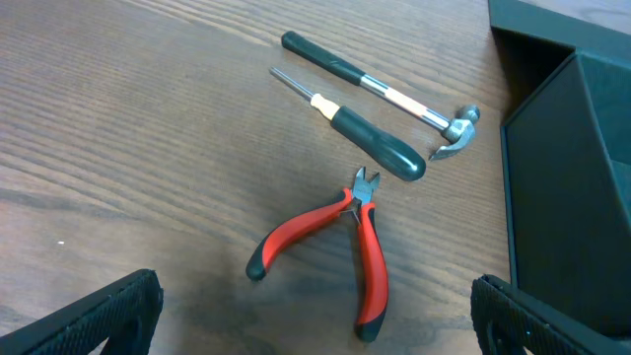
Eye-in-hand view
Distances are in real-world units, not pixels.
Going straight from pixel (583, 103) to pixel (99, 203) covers 29.1 cm.
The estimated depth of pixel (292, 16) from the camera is 31.3 cm.
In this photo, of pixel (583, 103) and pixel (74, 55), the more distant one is pixel (74, 55).
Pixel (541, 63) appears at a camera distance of 34.1 cm.
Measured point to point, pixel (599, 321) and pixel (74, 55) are 36.8 cm apart.
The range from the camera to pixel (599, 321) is 14.8 cm.
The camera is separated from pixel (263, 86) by 25.8 cm.
